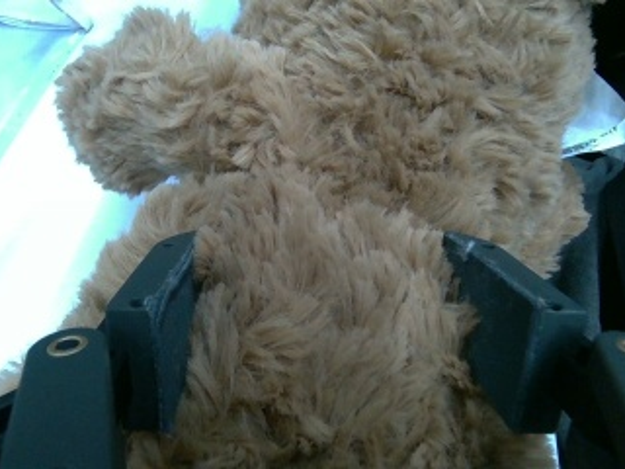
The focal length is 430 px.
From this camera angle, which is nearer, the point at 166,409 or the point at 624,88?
the point at 166,409

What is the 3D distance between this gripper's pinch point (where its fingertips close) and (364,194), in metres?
0.03

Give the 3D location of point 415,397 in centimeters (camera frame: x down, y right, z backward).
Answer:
(3.3, 2.1, -8.8)

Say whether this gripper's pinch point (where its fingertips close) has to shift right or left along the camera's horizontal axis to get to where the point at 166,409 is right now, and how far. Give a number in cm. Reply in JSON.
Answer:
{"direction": "left", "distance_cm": 2.8}

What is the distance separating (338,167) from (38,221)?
6.92 inches

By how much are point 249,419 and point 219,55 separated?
124 millimetres

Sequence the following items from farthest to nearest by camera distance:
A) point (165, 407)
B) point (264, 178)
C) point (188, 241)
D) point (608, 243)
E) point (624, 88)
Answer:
point (624, 88)
point (608, 243)
point (264, 178)
point (188, 241)
point (165, 407)

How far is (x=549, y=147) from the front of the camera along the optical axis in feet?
0.52

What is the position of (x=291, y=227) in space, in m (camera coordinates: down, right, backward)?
(-0.002, -0.005, -0.106)

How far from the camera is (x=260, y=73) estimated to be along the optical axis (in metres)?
0.15

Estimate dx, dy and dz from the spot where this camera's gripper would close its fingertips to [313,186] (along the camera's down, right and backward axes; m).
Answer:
(-0.022, -0.002, -0.013)

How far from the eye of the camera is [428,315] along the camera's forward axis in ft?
0.31

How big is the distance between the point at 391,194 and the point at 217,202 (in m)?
0.05

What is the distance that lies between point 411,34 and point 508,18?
4.1 centimetres

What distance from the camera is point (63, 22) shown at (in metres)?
0.28

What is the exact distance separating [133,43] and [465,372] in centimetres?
15.8

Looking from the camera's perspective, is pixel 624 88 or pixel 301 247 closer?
pixel 301 247

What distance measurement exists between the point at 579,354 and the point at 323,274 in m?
0.05

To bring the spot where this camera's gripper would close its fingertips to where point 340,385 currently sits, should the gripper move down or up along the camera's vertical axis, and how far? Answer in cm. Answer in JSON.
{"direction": "down", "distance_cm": 2.3}

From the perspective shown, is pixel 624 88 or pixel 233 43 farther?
pixel 624 88

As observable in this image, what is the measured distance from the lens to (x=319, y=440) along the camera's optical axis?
8.3cm

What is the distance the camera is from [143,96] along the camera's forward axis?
0.14 meters

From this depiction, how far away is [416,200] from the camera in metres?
0.13

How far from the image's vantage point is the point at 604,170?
14.26 inches

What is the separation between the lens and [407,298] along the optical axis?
9.6 centimetres

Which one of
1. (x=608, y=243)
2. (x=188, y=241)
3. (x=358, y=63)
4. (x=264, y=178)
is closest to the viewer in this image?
(x=188, y=241)

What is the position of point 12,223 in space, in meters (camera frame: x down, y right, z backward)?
(-0.006, -0.161, -0.216)
